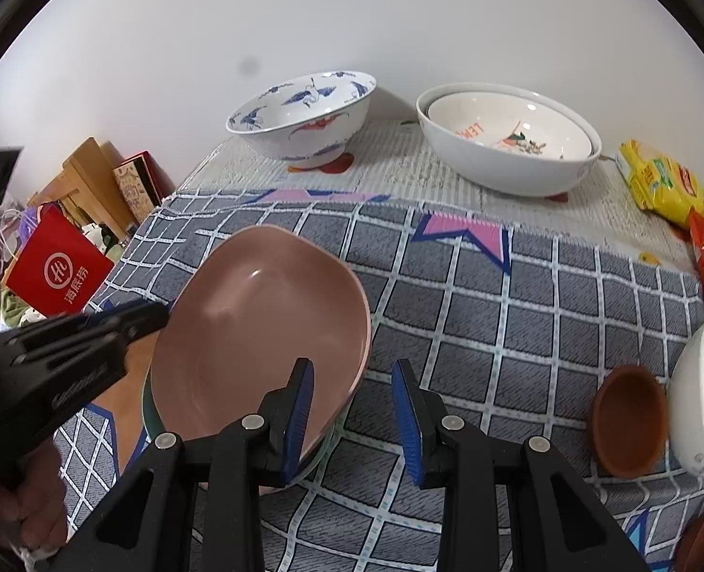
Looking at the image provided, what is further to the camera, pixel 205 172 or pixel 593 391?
pixel 205 172

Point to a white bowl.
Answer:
[699, 396]

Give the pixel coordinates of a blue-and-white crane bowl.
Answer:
(304, 116)

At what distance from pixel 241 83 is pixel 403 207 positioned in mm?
374

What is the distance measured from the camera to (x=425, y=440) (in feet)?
0.226

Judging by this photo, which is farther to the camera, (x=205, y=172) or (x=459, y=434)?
(x=205, y=172)

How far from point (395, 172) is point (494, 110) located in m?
0.165

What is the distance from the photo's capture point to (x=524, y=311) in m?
0.181

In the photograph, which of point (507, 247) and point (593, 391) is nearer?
point (593, 391)

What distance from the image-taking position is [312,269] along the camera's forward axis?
171mm

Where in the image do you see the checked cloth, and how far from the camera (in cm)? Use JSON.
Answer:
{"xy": [513, 301], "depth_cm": 18.7}

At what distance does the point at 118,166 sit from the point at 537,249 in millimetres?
907

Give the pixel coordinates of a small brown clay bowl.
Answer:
(630, 420)

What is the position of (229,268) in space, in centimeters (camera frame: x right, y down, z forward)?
(-8.5, -1.3, 19.0)

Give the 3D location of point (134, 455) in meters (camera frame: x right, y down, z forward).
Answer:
(-0.181, 0.139, 0.162)

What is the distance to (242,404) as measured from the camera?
15.5 cm

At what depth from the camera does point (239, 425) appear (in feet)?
0.240

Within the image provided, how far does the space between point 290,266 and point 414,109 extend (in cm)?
31.7

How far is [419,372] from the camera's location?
17.3cm

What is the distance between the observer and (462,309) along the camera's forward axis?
0.192 m

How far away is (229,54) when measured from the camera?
1.065 ft
